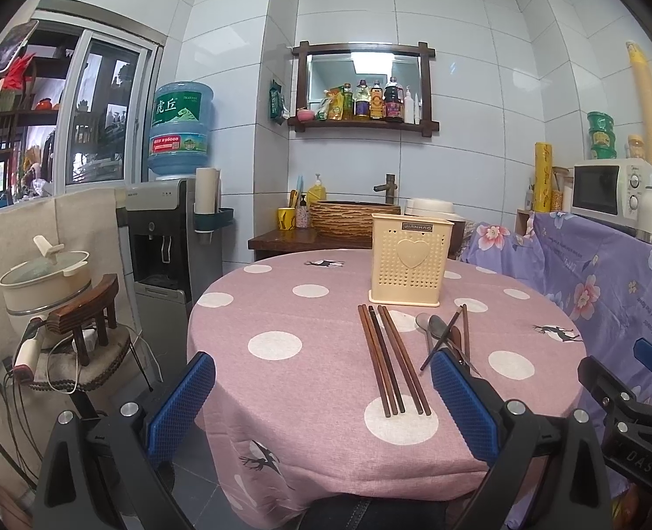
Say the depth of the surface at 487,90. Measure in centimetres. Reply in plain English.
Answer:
The surface at 487,90 appears at a camera distance of 106.0 cm.
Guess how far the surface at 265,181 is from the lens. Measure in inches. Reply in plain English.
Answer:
The surface at 265,181 lies at roughly 45.5 in from the camera.
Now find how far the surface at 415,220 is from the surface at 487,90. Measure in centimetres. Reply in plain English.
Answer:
The estimated distance from the surface at 415,220 to the surface at 487,90 is 133.2 cm.
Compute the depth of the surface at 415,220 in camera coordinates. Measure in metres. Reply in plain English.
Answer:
The distance from the camera to the surface at 415,220 is 0.432 m.
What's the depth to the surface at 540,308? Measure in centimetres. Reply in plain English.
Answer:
Along the camera's viewing axis, the surface at 540,308 is 44.7 cm out.
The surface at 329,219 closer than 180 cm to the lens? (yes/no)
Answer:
Yes
